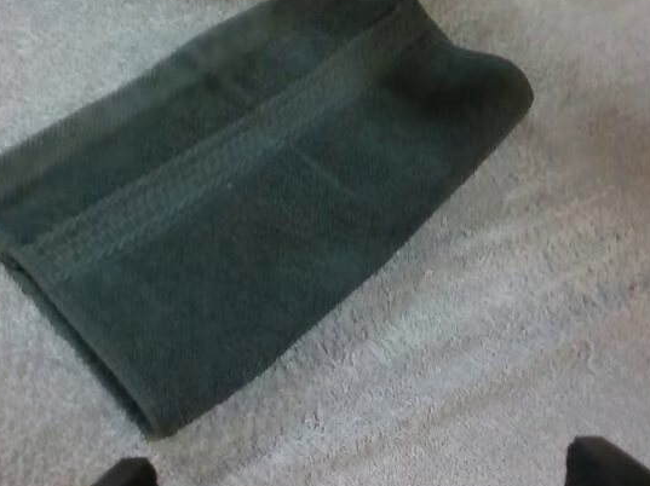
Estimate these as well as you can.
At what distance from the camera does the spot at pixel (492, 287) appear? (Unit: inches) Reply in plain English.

Along the camera's viewing axis, the spot at pixel (492, 287) is 17.2 in out.

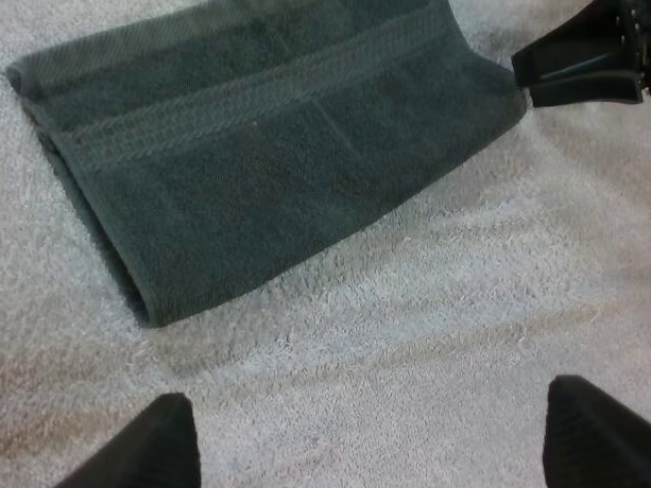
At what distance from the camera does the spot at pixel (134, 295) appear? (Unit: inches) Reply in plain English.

Along the camera's viewing axis, the spot at pixel (134, 295) is 13.9 in out.

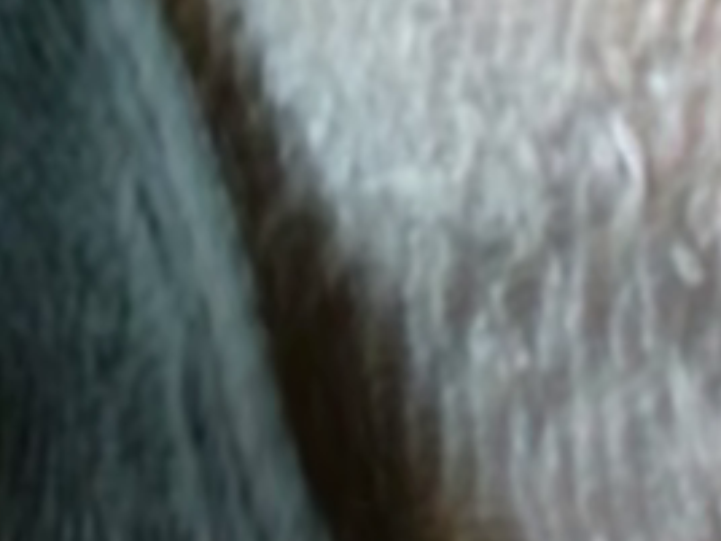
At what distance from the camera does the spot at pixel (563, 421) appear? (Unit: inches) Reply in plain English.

Along the camera's viewing axis, the spot at pixel (563, 421) is 4.2 in out.

